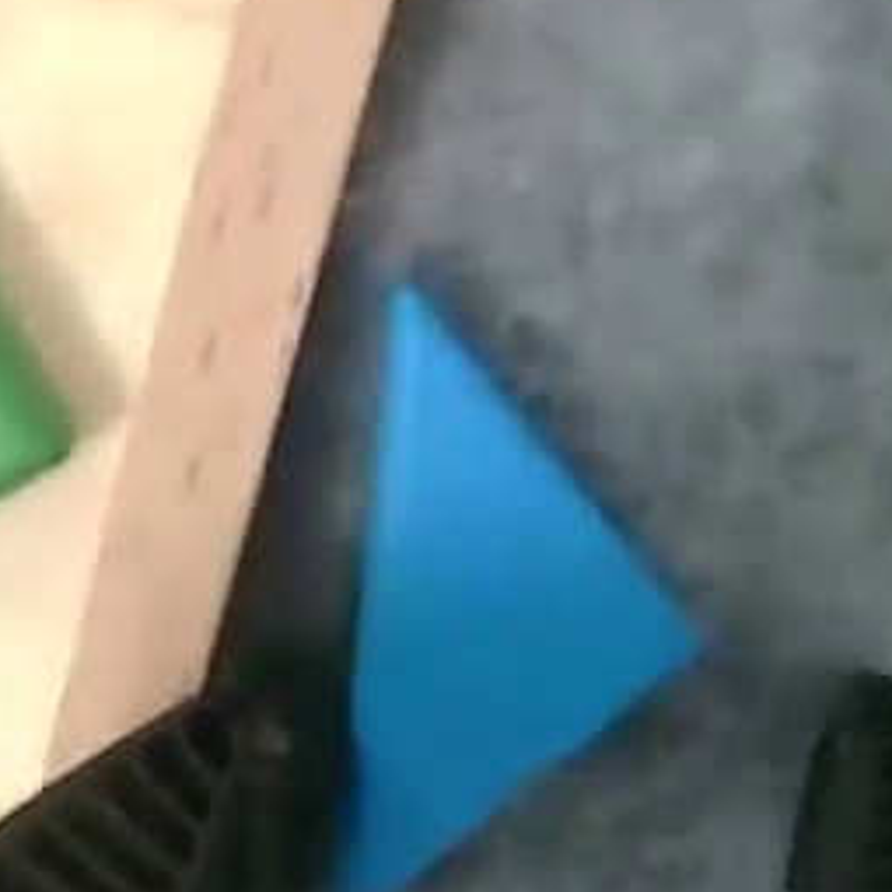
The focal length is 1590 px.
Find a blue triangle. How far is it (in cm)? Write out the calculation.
Pixel: (487, 575)
Opposite edges: (363, 602), (697, 637)
Size in pixels = √((697 - 363)² + (637 - 602)²) = 336 px
True size ≈ 2.4 cm
Distance = focal length × true size / size in pixels = 1590 × 2.4 / 336 = 11.4 cm
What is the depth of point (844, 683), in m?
0.120
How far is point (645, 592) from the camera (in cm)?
11.3
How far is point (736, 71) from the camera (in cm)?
11.1
